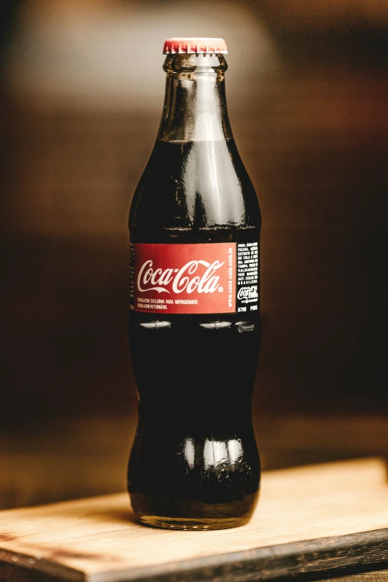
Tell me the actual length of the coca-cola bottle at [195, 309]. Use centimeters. Around 24.1 cm long.
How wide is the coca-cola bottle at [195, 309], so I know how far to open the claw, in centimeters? About 6.2 cm, judging by the image.
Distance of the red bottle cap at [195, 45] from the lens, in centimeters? 63.4 cm from the camera.
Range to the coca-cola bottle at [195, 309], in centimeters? Approximately 63.3 cm.
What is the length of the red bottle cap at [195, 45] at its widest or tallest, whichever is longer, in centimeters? It's 3.0 cm long.
